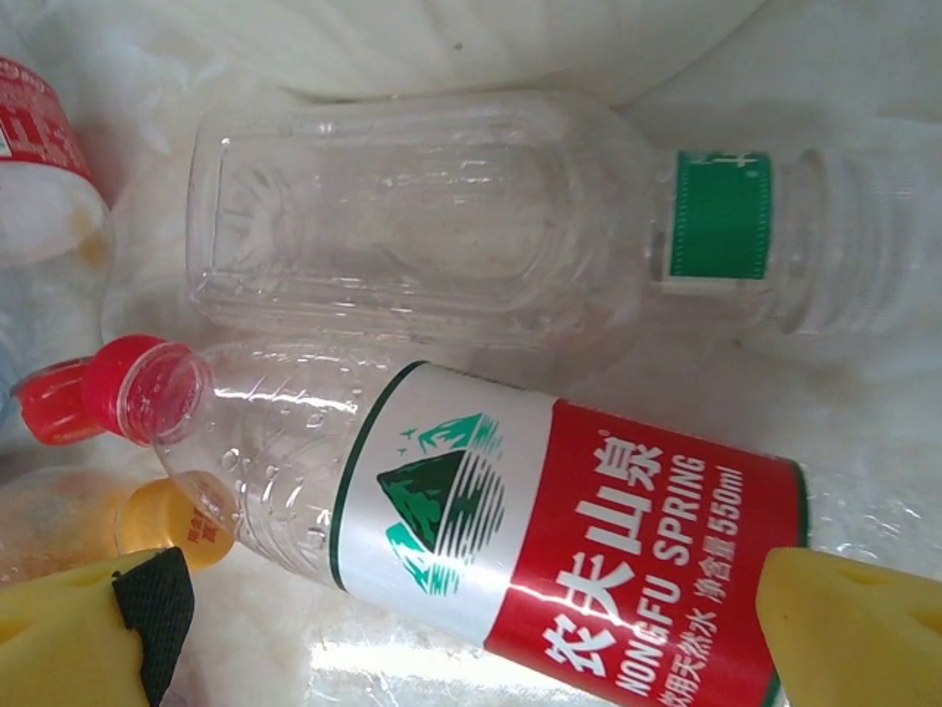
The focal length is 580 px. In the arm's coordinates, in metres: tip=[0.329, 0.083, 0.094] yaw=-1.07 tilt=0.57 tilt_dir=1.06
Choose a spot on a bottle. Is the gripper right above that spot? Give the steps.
Bottle: at (586, 544)
Where the gripper would land: (508, 543)
Error right in the picture ≈ 0.015 m
Error up in the picture ≈ 0.000 m
Picture right, in the arm's axes = (cos(yaw), sin(yaw)) = (cos(-1.07), sin(-1.07)) = (0.480, -0.877)
Picture up, in the arm's axes = (-sin(yaw), cos(yaw)) = (0.877, 0.480)
Move = error right × picture right + error up × picture up = 0.015 × (0.480, -0.877) + 0.000 × (0.877, 0.480) = (0.007, -0.013) m
Goal = tip + move = (0.329, 0.083) + (0.007, -0.013) = (0.336, 0.070) m
Length of the move = √(0.007² + (-0.013)²) = 0.015 m
Lined up (within 0.02 m)? 0.015 < 0.02, so yes
